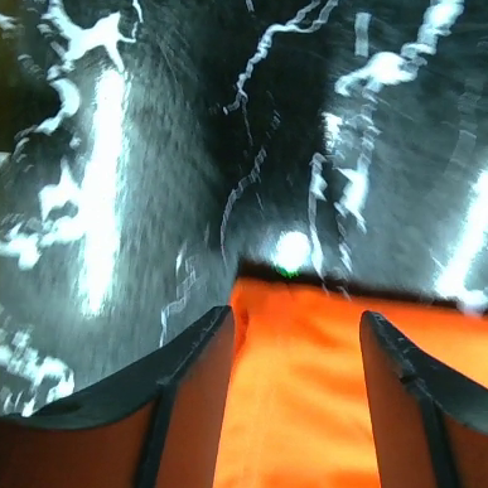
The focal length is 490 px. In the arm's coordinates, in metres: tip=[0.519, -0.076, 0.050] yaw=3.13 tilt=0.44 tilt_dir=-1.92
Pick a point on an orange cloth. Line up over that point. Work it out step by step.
Orange cloth: at (296, 481)
Where the gripper would land: (285, 273)
Offset right in the image ≈ 0.005 m
Offset up in the image ≈ -0.107 m
Image right, in the arm's axes = (cos(yaw), sin(yaw)) = (cos(3.13), sin(3.13)) = (-1.000, 0.012)
Image up, in the arm's axes = (-sin(yaw), cos(yaw)) = (-0.012, -1.000)
Move = offset right × image right + offset up × image up = 0.005 × (-1.000, 0.012) + (-0.107) × (-0.012, -1.000) = (-0.004, 0.107) m
Goal = tip + move = (0.519, -0.076) + (-0.004, 0.107) = (0.515, 0.031) m
Length of the move = √((-0.004)² + 0.107²) = 0.107 m
Already lined up (within 0.02 m)? 0.107 ≥ 0.02, so no
